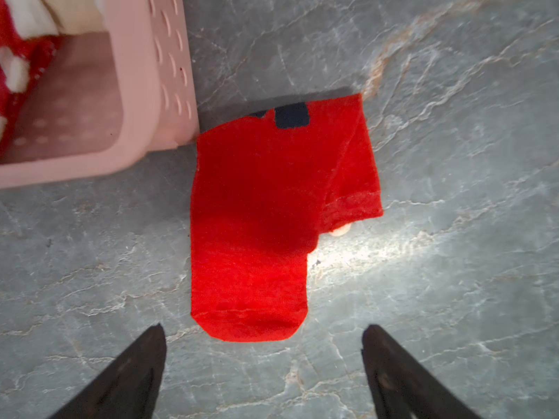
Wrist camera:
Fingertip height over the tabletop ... 0.068 metres
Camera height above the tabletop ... 0.149 metres
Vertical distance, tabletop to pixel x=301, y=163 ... 0.017 metres
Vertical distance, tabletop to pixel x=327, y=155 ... 0.017 metres
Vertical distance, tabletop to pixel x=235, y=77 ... 0.000 metres
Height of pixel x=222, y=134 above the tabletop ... 0.017 metres
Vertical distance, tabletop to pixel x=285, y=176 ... 0.016 metres
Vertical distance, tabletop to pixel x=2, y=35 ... 0.037 metres
